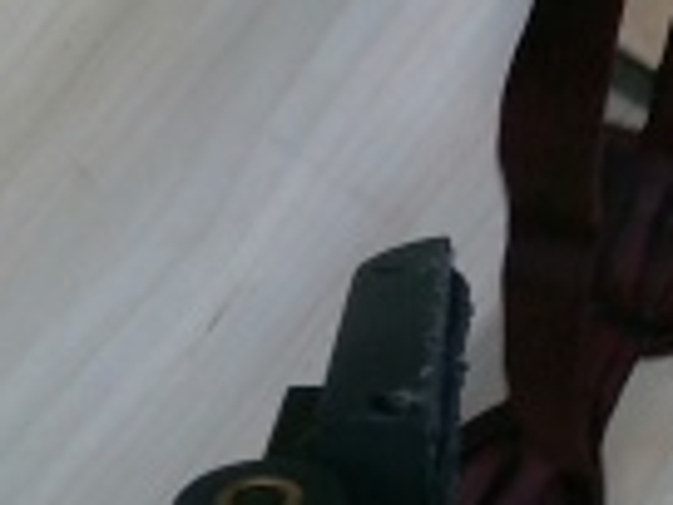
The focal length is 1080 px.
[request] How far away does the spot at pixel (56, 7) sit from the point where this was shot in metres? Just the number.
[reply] 0.294
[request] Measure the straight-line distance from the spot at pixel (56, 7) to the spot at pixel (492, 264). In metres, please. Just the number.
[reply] 0.133
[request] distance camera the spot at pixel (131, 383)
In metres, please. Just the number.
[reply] 0.274
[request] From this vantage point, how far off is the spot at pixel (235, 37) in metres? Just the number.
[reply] 0.283
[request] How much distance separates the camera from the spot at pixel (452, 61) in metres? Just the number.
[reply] 0.271
